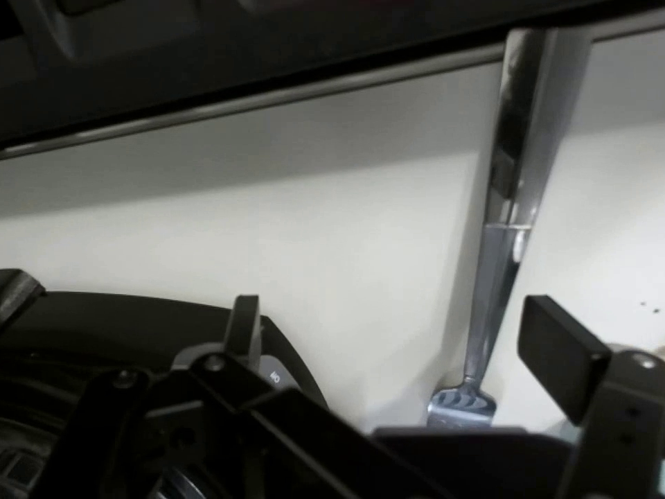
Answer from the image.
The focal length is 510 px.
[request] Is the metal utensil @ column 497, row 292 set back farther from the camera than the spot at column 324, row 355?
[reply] no
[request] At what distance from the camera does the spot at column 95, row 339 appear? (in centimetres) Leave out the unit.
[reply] 20.4
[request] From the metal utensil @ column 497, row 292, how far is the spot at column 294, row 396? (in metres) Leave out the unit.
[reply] 0.098
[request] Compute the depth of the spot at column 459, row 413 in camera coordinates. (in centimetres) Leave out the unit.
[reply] 20.8
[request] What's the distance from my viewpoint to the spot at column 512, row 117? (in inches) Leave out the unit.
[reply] 5.6
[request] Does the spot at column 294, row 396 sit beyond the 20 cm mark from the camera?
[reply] no
